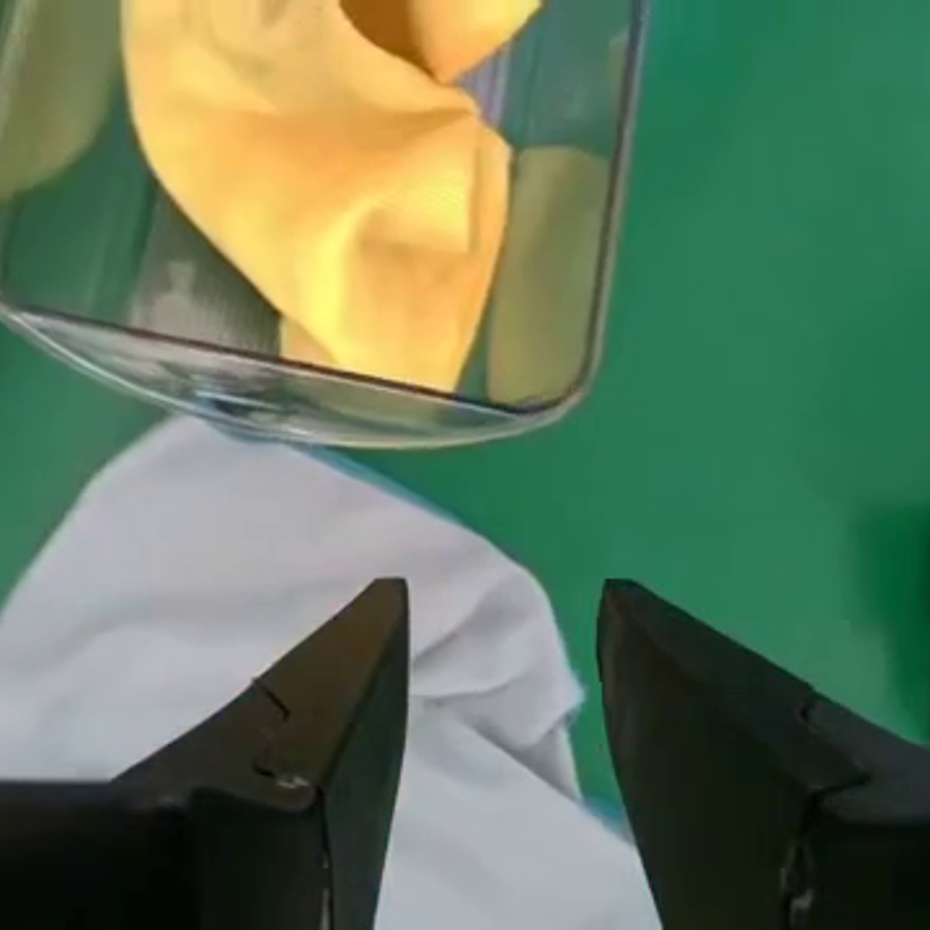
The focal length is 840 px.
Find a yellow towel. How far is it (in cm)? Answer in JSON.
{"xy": [329, 158], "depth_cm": 23.2}
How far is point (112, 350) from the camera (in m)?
0.185
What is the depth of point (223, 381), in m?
0.192
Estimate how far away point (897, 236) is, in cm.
33.9
